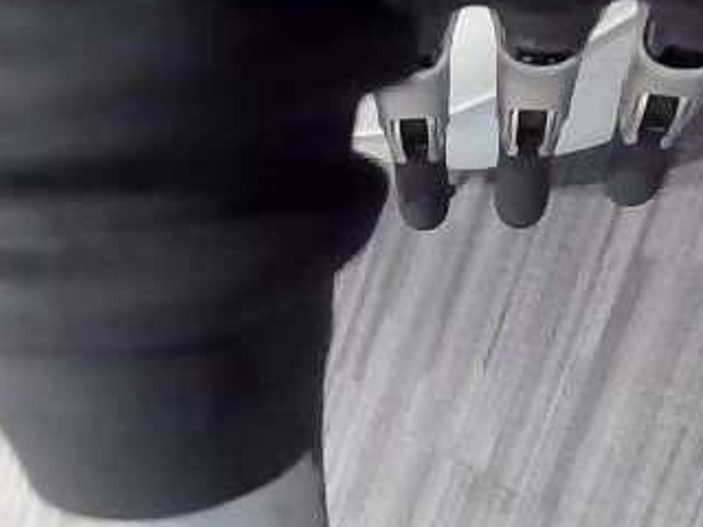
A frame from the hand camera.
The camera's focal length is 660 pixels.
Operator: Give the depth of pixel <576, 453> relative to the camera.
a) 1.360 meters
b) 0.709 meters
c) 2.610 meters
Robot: b)
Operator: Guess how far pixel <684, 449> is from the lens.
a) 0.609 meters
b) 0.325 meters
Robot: a)
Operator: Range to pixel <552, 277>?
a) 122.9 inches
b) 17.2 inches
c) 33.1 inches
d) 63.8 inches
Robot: c)
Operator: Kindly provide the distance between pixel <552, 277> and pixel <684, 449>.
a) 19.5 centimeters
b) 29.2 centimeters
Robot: b)
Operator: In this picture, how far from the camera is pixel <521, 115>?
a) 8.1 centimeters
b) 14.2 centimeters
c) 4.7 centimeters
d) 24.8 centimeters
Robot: b)
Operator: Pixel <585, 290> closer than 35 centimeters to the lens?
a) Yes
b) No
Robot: b)
